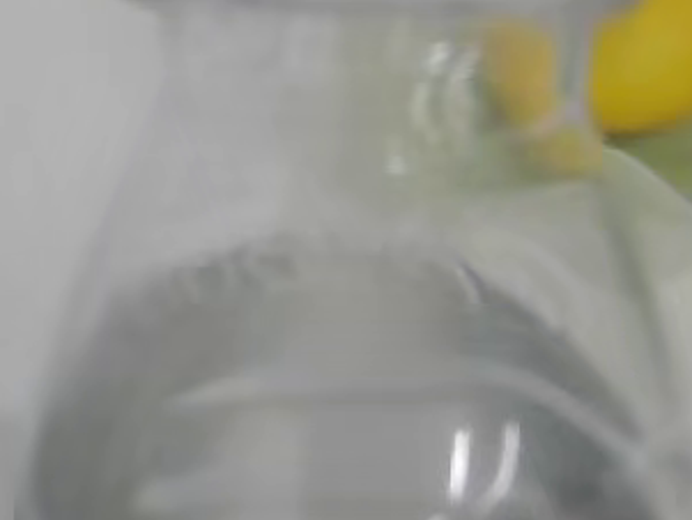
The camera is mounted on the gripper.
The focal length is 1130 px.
Straight-line distance, the surface at (40, 187) to the surface at (8, 8): 7.4 centimetres.
Going straight from the surface at (686, 231) to the surface at (56, 215) covers 17.4 centimetres.
Relative to the camera, the surface at (56, 215) sits at a depth of 31.8 centimetres.
The z-distance from the camera to the surface at (8, 8) is 36.2 centimetres.
Judging by eye, the surface at (40, 187) is 32.3 centimetres from the camera.
